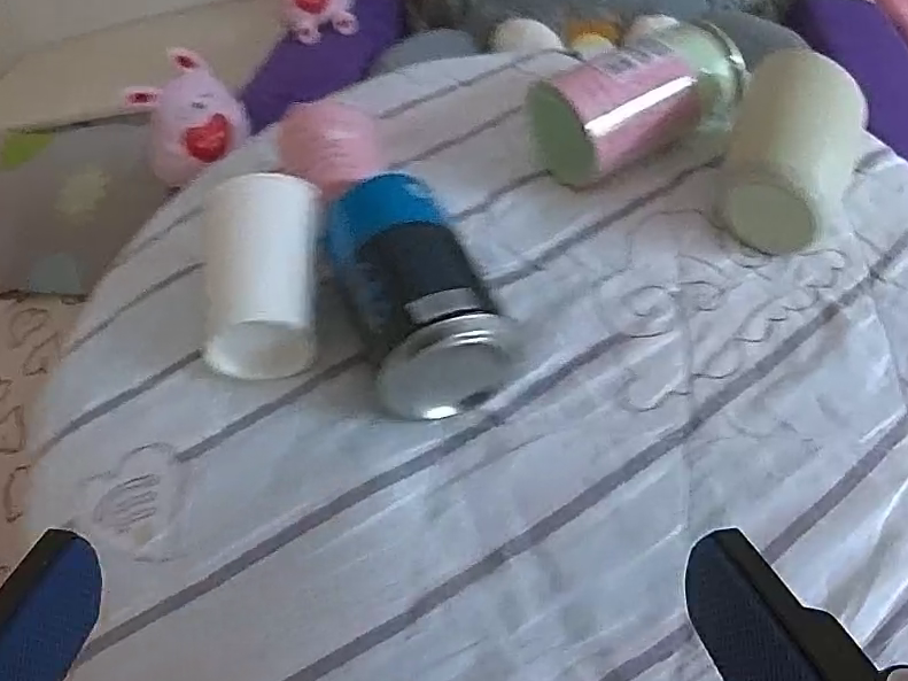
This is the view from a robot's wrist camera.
Does the width of the white paper cup at pixel (258, 289) fall short of 0.09 meters? Return JSON.
=> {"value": true}
The pink-labelled green cup at pixel (623, 111) is where the white paper cup at pixel (258, 289) has to end up. Which way does it move, left or right? Return JSON.
=> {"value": "right"}
Direction check: does moving the pink-labelled green cup at pixel (623, 111) to the pink cup at pixel (331, 146) mean going left or right in the image? Return JSON.
=> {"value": "left"}
Is the pink-labelled green cup at pixel (623, 111) found to the left or right of the pale green cup at pixel (790, 152) in this wrist-cam image? Return JSON.
=> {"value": "left"}
Considering only the vertical axis of the image, is the white paper cup at pixel (258, 289) down or up from the pink-labelled green cup at pixel (623, 111)? Return JSON.
=> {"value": "down"}
Which direction in the image, down or up, should the white paper cup at pixel (258, 289) be moved toward the pale green cup at pixel (790, 152)? Return JSON.
=> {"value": "up"}
